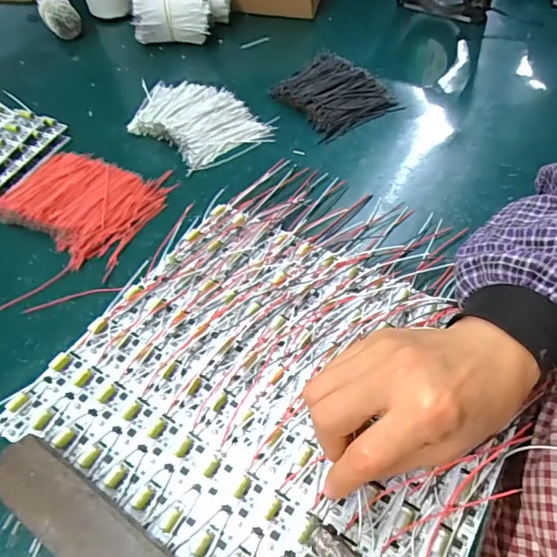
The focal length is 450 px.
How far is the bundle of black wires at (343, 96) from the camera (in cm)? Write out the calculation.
Opposite edges: (271, 91), (400, 106)
True size ≈ 14.3 cm
Size in pixels = √((400 − 271)² + (106 − 91)²) = 130 px
Distance from the camera = focal length × true size / size in pixels = 450 × 14.3 / 130 = 49.5 cm
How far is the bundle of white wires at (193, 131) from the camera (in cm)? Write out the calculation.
Opposite edges: (153, 86), (249, 150)
True size ≈ 12.2 cm
Size in pixels = √((249 − 153)² + (150 − 86)²) = 115 px
Distance from the camera = focal length × true size / size in pixels = 450 × 12.2 / 115 = 47.7 cm
